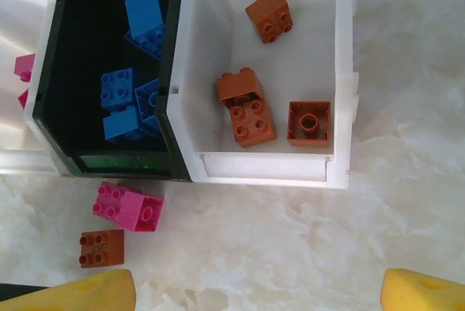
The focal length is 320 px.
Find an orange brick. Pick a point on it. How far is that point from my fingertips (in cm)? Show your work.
Where the fingertips would meet: pixel (258, 285), depth ≈ 9.3 cm
Orange brick: pixel (269, 13), depth ≈ 25.8 cm
Ahead = object depth - fingertip depth = 25.8 - 9.3 = 16.5 cm
Right of the fingertips ≈ 1.0 cm
Down from the fingertips ≈ -16.0 cm
Distance = √(ahead² + right² + down²) = √(16.5² + 1.0² + (-16.0)²) = 23.0 cm
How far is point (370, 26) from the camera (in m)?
0.269
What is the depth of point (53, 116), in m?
0.263
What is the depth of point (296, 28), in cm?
28.4
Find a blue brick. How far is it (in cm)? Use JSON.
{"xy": [143, 6], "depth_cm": 26.6}
